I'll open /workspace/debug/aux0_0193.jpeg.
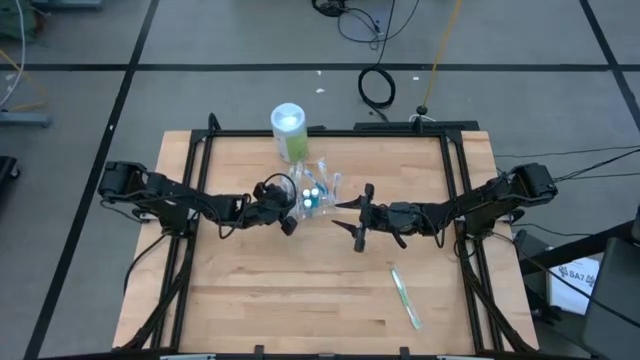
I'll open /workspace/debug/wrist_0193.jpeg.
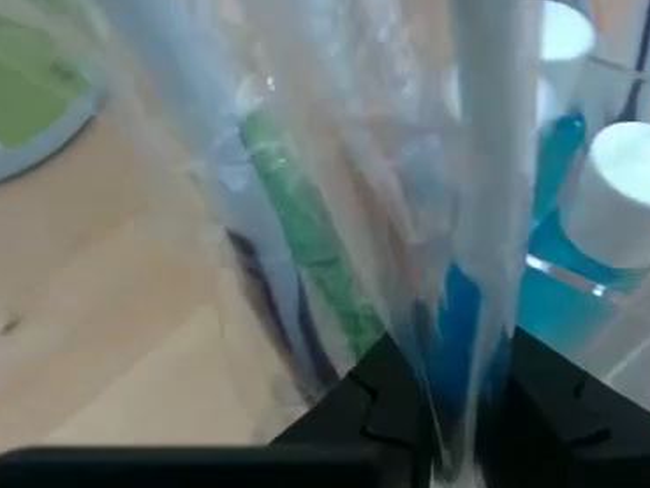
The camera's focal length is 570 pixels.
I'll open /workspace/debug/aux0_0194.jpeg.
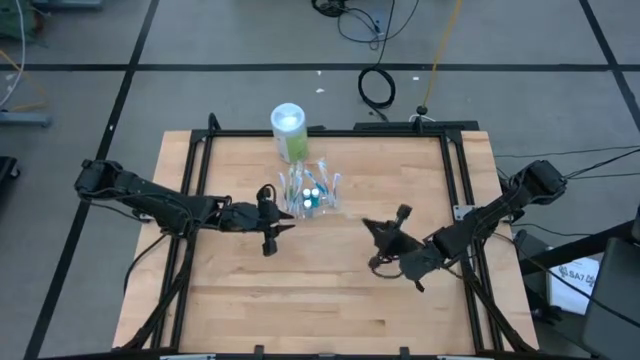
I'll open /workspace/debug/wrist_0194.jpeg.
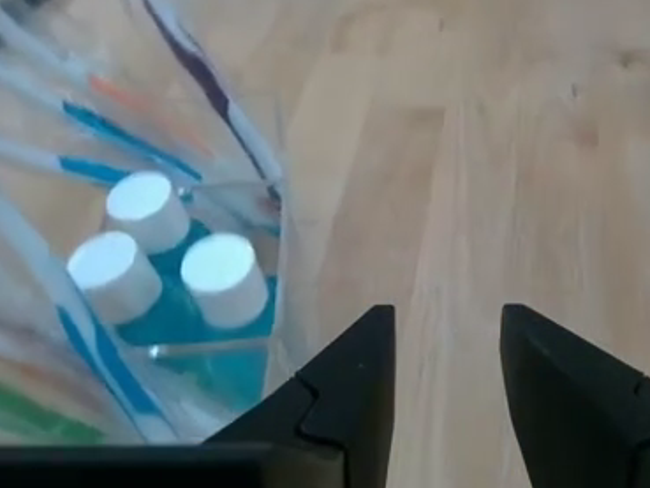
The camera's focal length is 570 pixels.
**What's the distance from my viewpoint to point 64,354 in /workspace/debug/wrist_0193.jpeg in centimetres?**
About 19.0 cm

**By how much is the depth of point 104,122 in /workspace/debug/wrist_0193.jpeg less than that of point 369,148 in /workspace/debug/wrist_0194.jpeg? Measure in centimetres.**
9.3 cm

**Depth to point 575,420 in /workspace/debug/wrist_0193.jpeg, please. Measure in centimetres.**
About 6.1 cm

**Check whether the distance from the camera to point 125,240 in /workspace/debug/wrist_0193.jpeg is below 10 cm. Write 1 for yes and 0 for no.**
0

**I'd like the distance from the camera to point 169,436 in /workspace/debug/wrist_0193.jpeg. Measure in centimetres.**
About 17.4 cm

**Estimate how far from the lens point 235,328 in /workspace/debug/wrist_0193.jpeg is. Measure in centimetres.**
About 19.1 cm

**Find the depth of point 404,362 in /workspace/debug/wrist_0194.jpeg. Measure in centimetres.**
About 25.1 cm

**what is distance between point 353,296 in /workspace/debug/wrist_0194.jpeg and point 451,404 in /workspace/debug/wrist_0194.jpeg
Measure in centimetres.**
About 6.9 cm

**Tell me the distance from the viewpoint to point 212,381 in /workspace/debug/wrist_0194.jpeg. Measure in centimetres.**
About 18.7 cm

